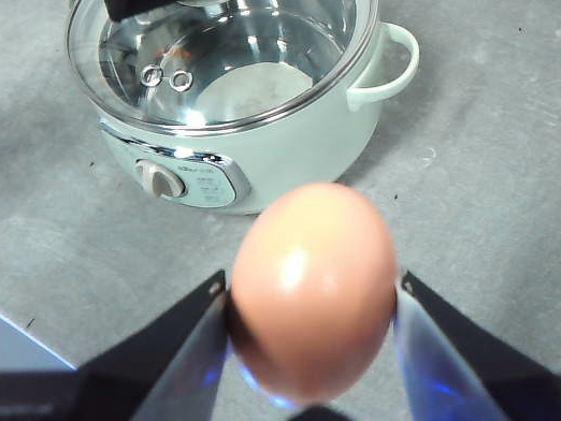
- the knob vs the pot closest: The knob
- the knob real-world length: 0.039 metres
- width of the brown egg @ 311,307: 0.039 metres
